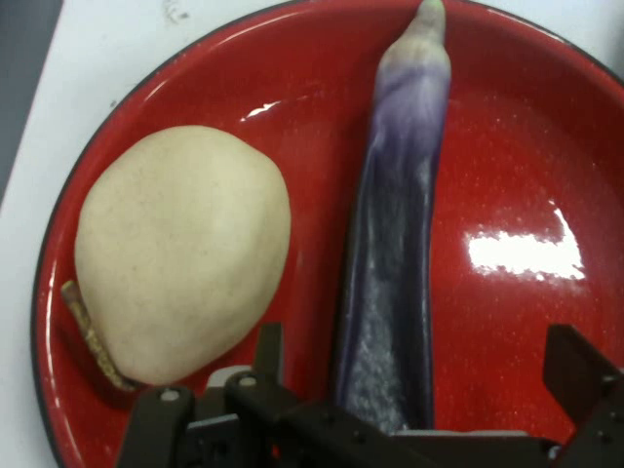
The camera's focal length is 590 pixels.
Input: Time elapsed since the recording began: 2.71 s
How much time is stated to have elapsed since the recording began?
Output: 2.71 s
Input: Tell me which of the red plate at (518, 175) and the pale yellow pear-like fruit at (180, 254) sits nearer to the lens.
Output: The pale yellow pear-like fruit
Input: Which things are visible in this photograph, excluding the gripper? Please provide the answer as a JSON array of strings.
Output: ["purple eggplant", "pale rounded fruit-like object with a brown stem", "red plate", "white surface"]
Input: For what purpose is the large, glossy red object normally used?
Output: Holding or serving food
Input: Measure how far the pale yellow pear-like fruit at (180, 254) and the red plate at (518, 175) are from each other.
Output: 6 in
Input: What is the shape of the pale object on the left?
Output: Rounded, roughly pear-like
